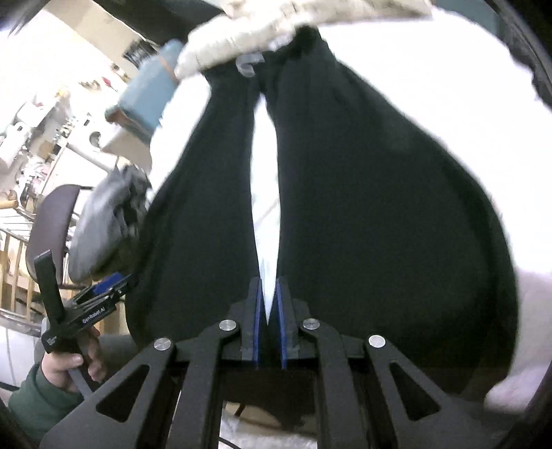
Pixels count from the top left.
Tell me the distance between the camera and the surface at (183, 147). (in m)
0.457 metres.

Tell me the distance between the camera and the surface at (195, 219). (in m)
0.356 metres.

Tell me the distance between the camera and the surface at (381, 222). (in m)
0.230 metres.

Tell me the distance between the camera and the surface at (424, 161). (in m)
0.220 metres.

